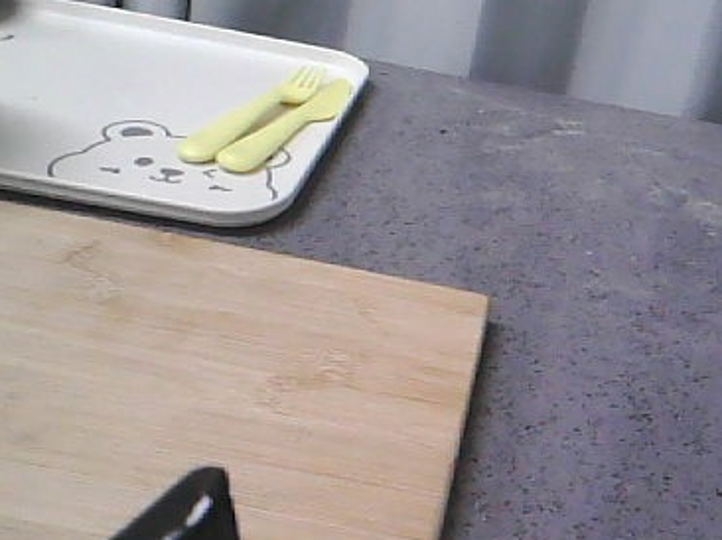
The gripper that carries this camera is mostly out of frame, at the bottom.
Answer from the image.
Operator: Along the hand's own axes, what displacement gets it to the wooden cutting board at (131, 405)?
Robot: Left 13.2 cm / down 9.5 cm / forward 20.2 cm.
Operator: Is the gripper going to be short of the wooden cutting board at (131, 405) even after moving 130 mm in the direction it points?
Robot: Yep.
